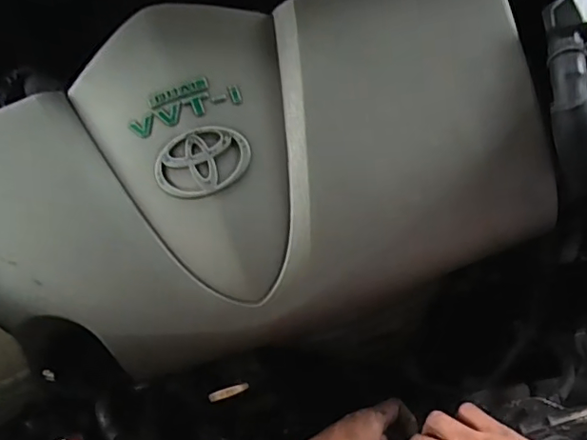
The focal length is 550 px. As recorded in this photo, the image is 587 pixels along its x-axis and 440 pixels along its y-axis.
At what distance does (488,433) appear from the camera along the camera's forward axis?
40.5 centimetres

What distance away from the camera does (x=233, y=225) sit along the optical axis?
0.402 m

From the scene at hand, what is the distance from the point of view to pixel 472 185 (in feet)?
1.277

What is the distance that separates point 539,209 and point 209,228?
9.62 inches

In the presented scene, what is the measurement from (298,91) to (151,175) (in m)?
0.121

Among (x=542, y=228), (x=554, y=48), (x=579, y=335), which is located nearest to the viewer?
(x=554, y=48)

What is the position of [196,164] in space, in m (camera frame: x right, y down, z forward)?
(-0.068, -0.039, 0.398)

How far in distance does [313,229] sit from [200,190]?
3.39 inches

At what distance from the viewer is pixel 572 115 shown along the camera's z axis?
1.181 ft

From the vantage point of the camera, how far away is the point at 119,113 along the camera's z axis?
0.408m

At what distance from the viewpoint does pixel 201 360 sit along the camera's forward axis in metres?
0.444

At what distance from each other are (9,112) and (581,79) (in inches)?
15.87

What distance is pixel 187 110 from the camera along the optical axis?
0.399 meters

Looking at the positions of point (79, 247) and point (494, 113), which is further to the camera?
point (79, 247)

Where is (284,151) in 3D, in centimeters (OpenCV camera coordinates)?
(-0.6, -4.9, 40.3)

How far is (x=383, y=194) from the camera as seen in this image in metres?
0.389

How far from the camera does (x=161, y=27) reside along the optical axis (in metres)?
0.397

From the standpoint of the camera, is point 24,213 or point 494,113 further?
point 24,213

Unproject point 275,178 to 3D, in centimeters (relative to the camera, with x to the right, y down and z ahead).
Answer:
(-1.3, -2.9, 40.1)

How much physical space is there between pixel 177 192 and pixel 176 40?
105mm

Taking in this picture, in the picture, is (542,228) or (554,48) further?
(542,228)

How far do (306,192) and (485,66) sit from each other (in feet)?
0.490

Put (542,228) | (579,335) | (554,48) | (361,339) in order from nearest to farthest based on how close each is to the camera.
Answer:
(554,48), (542,228), (579,335), (361,339)
